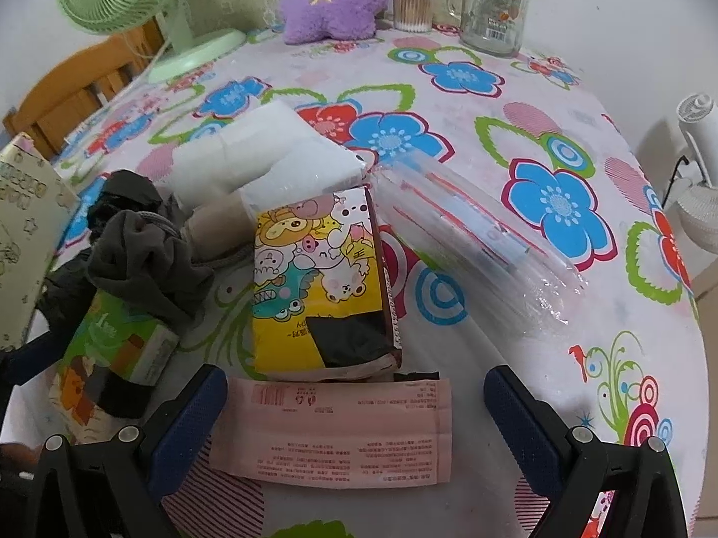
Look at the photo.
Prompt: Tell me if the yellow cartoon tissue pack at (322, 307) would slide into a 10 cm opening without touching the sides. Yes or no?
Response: Yes

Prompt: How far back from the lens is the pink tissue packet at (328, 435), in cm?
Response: The pink tissue packet at (328, 435) sits about 9.7 cm away.

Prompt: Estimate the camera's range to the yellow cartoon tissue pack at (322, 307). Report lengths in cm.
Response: I'd say 10.3 cm.

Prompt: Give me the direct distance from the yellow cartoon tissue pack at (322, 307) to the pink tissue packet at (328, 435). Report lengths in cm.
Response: I'd say 4.5 cm.

